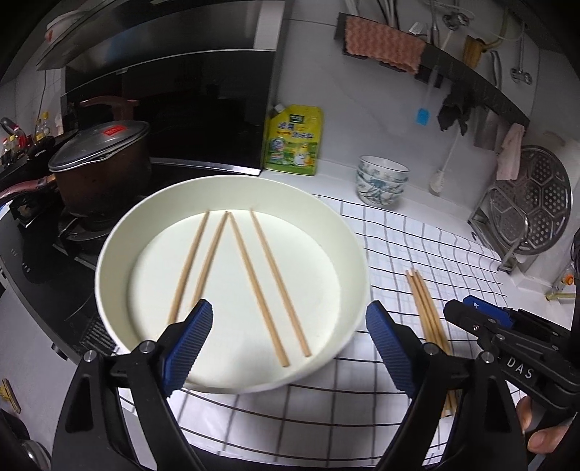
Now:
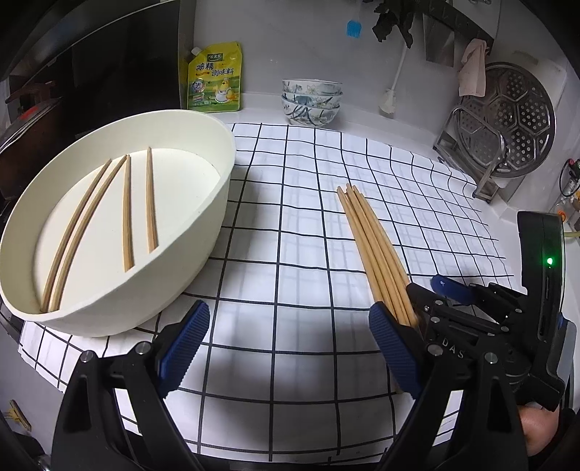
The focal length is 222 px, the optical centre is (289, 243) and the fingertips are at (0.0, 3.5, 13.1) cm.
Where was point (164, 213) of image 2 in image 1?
[291, 287]
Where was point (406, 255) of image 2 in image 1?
[448, 326]
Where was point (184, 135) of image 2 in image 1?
[291, 208]
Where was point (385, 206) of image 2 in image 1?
[436, 286]
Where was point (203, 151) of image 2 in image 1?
[310, 229]
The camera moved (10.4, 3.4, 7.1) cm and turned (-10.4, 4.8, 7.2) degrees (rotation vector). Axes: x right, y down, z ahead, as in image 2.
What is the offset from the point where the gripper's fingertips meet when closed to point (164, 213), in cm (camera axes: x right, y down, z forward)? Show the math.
Same point in image 1: (291, 287)
Lens distortion: too large to triangulate
Depth by eye ≈ 18.9 cm
Right of the camera ≈ -12.2 cm
Down from the camera ≈ -2.8 cm
Offset = (right, down, depth) − fingertips = (-12.2, -2.8, 18.9) − (0.0, 3.5, 13.1) = (-12.2, -6.3, 5.8) cm
Is that point where the fingertips would close? no
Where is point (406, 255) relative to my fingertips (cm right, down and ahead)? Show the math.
Same point in image 1: (448, 326)
Lens distortion: too large to triangulate
Depth by eye ≈ 23.0 cm
Right of the camera ≈ 13.3 cm
Down from the camera ≈ 1.4 cm
Offset = (right, down, depth) − fingertips = (13.3, 1.4, 23.0) − (0.0, 3.5, 13.1) = (13.3, -2.1, 9.9) cm
Is that point where the fingertips would close? no
